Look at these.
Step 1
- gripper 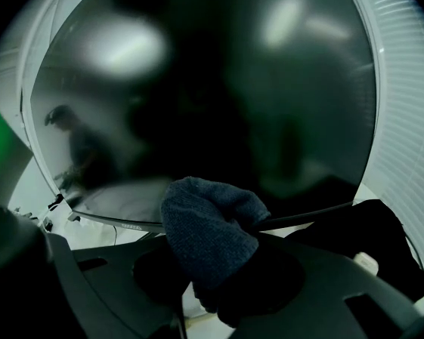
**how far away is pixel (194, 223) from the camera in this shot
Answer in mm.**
83 mm.

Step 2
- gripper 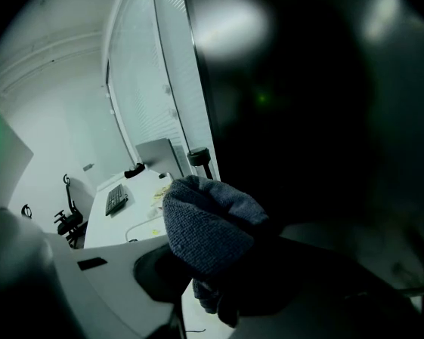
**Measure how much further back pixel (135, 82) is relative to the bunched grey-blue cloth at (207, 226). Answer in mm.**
506 mm, approximately.

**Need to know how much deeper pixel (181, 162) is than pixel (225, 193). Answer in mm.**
492 mm farther.

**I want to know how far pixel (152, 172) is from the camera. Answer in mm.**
954 mm, roughly.

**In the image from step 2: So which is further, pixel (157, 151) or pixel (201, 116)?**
Pixel (157, 151) is deeper.

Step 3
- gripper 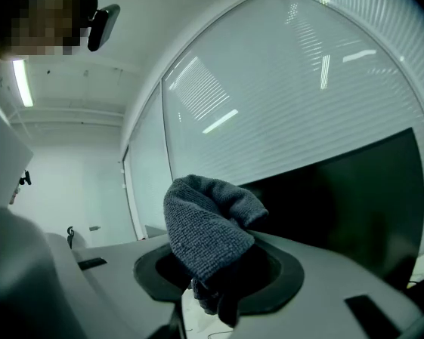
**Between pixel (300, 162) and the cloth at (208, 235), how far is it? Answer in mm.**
Around 392 mm, point to point.

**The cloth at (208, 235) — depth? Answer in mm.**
Estimated at 60 mm.

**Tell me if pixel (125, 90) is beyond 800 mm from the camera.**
Yep.

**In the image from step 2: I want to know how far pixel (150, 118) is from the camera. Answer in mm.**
Somewhere near 617 mm.

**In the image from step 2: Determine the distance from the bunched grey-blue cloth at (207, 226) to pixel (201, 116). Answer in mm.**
Looks like 367 mm.

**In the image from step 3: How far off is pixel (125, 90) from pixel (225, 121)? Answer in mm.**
It's about 2816 mm.

